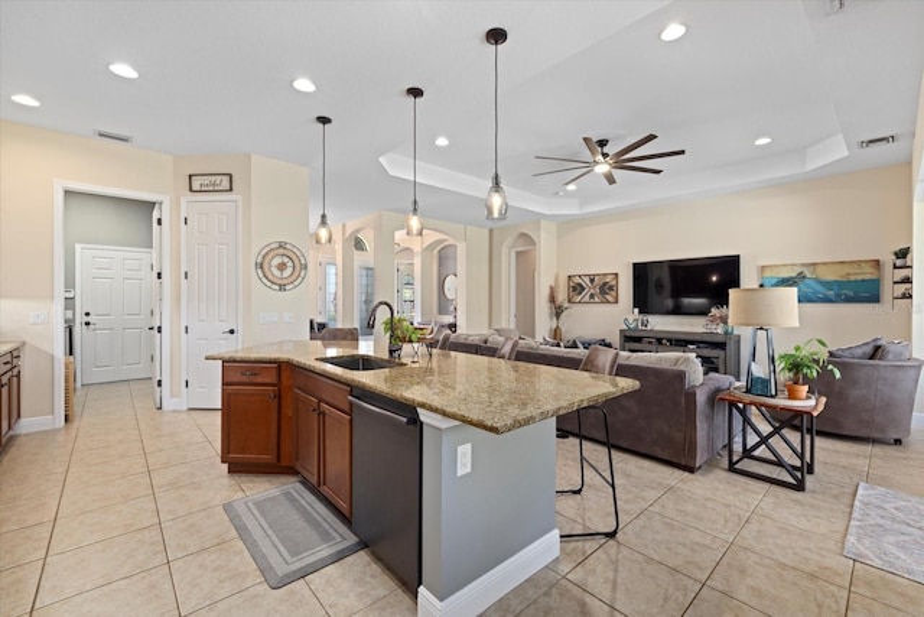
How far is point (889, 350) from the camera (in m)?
3.700
